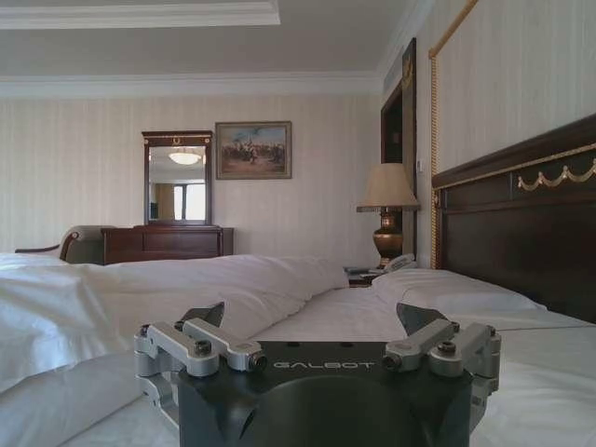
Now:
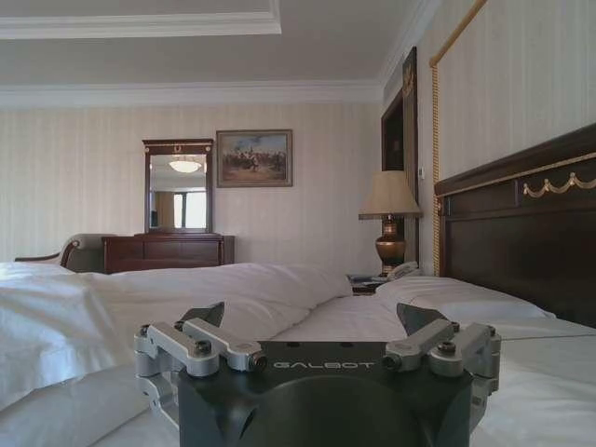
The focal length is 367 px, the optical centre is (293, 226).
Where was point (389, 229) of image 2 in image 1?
[387, 222]
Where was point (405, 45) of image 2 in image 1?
[405, 36]
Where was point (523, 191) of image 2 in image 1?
[518, 184]
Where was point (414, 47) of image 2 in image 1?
[414, 38]
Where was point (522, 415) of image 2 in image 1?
[505, 404]
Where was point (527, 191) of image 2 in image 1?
[521, 184]
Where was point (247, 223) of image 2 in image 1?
[246, 216]
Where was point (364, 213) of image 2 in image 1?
[363, 206]
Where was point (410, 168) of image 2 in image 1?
[408, 160]
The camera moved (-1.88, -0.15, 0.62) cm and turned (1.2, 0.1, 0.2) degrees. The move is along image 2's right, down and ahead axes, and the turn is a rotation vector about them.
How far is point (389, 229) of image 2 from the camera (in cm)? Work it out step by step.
In image 1: (387, 222)
Lens distortion: small
Corrected for the turn = (387, 222) rotated by (-1.2, -0.1, -0.2) degrees = (386, 229)
Shift in x = 386 - 389 = -3 px, too small to triangulate
Depth by eye ≈ 239.9 cm
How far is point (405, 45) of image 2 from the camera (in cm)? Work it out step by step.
In image 1: (405, 36)
Lens distortion: small
Corrected for the turn = (405, 36) rotated by (-1.2, -0.1, -0.2) degrees = (402, 45)
Shift in x = 402 - 405 = -3 px, too small to triangulate
Depth by eye ≈ 274.5 cm
